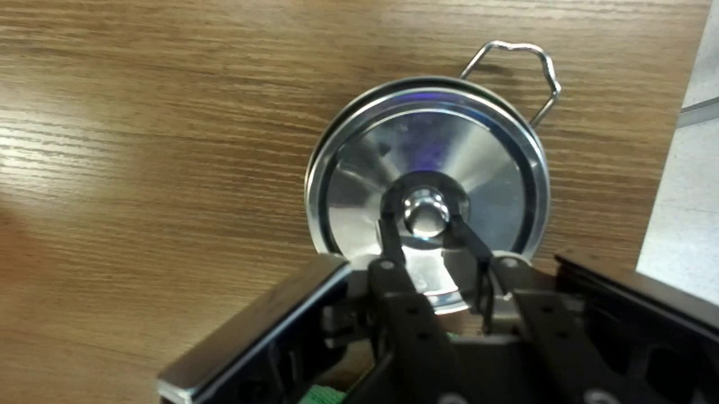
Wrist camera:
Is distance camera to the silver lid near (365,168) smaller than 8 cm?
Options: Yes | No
No
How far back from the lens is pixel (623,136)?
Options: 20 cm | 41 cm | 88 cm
20 cm
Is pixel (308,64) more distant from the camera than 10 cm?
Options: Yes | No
Yes
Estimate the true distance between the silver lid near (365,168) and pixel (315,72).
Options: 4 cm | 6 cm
6 cm
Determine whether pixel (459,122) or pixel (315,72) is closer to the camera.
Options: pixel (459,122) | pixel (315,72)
pixel (459,122)
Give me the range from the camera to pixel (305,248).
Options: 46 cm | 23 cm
23 cm
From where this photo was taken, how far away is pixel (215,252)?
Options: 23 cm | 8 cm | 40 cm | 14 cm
23 cm
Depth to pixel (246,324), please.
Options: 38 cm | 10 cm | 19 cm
10 cm
